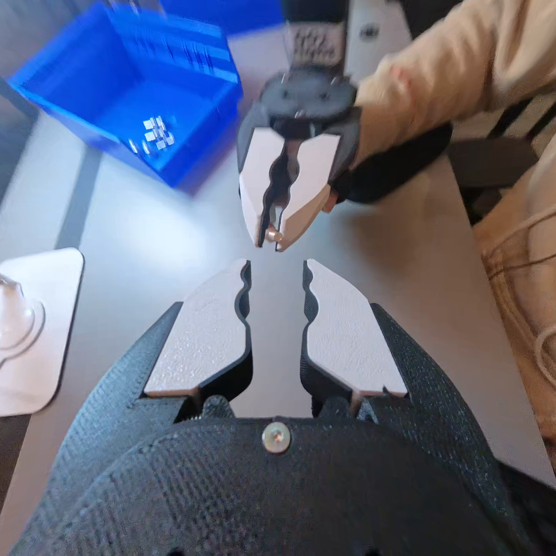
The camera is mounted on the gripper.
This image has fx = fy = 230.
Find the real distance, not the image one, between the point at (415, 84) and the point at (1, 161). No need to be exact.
Around 267 centimetres.
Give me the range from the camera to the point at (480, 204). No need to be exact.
It's roughly 44 centimetres from the lens.
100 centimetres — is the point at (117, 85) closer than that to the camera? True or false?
True
